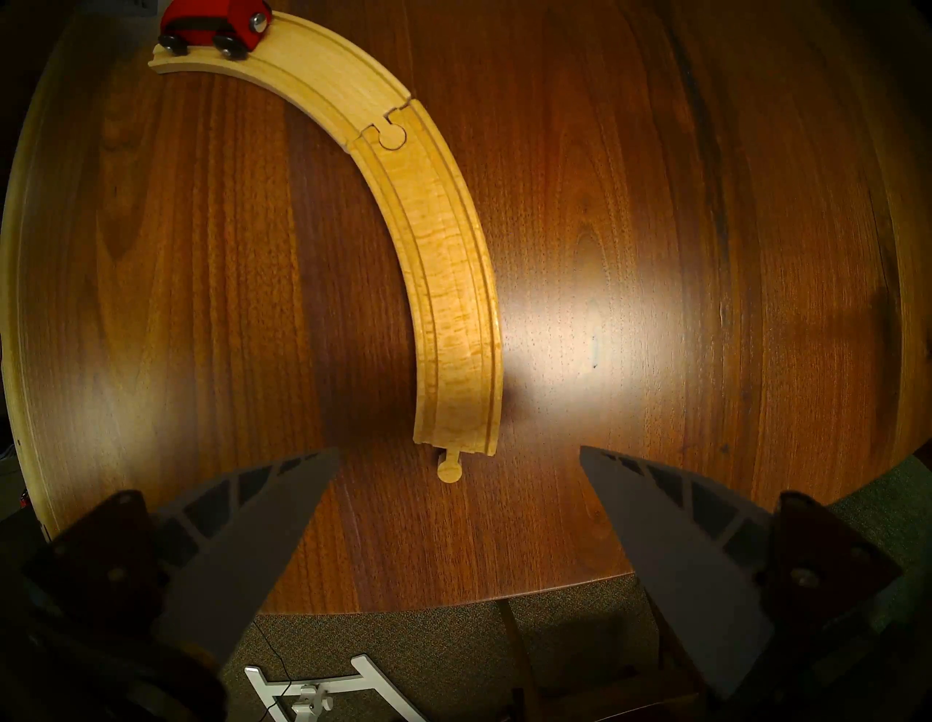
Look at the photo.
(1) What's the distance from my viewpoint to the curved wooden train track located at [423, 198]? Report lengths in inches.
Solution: 6.1 inches
